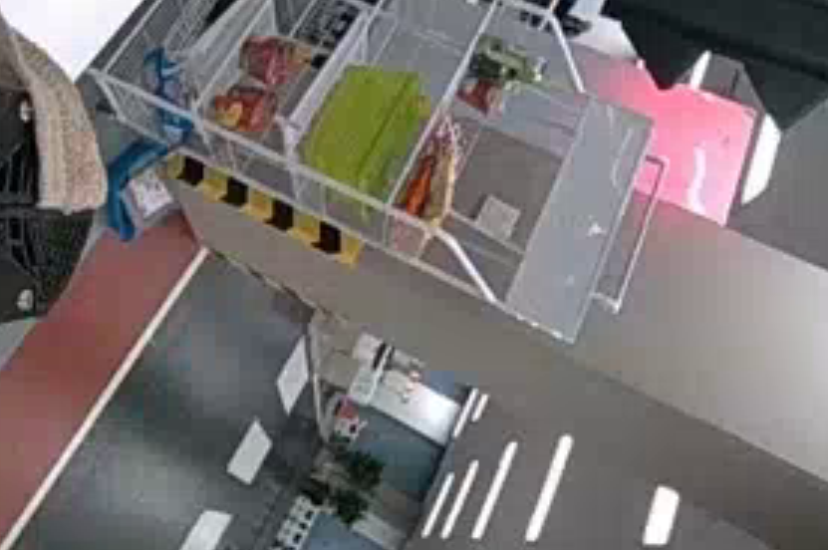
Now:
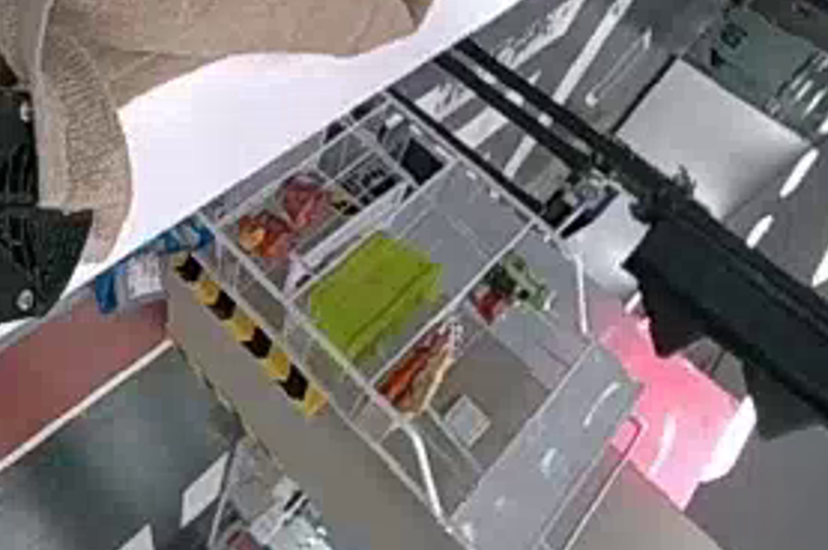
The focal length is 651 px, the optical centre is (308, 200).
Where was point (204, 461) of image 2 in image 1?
[284, 351]
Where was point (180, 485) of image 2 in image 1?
[271, 378]
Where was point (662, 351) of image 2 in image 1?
[663, 84]
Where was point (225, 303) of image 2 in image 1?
[236, 189]
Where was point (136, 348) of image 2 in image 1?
[174, 266]
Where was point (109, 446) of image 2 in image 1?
[188, 363]
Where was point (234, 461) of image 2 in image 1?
[312, 343]
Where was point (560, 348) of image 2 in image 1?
[562, 115]
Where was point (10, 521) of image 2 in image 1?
[126, 456]
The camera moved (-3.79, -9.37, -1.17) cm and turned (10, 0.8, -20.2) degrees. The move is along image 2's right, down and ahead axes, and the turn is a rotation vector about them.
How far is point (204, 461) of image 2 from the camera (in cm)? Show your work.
Same point in image 1: (284, 351)
Lens distortion: small
Without the rotation = (284, 351) rotated by (-10, -0.8, 20.2) degrees = (199, 454)
Parallax in y = 454 - 461 = -7 px, too small to triangulate
Depth by eye: about 575.7 cm
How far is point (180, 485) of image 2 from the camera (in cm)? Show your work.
Same point in image 1: (271, 378)
Lens distortion: small
Without the rotation = (271, 378) rotated by (-10, -0.8, 20.2) degrees = (176, 478)
Parallax in y = 478 - 485 = -7 px, too small to triangulate
Depth by eye: about 576.2 cm
